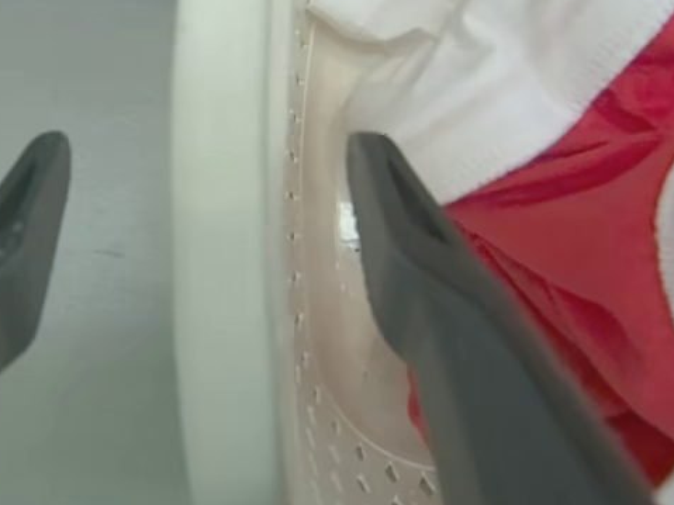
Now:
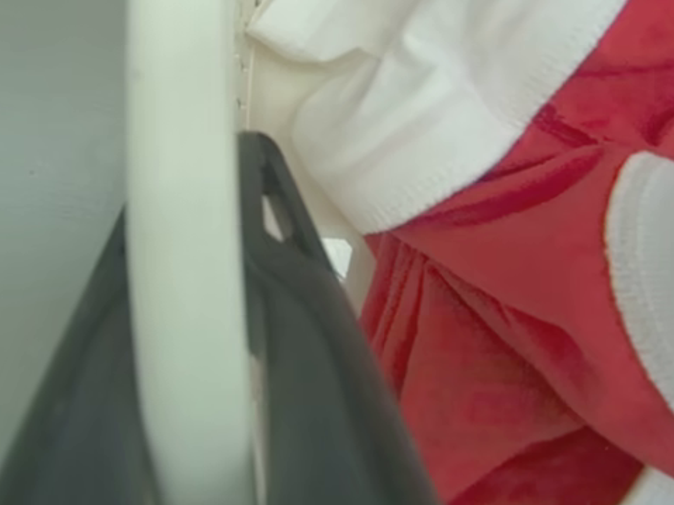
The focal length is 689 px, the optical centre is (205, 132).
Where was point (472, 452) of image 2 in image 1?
out of view
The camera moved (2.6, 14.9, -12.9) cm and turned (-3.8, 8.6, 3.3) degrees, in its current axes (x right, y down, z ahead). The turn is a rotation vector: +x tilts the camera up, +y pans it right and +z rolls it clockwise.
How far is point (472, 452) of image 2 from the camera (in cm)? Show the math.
Match in image 1: out of view, so can't triangulate
Depth: about 15.4 cm
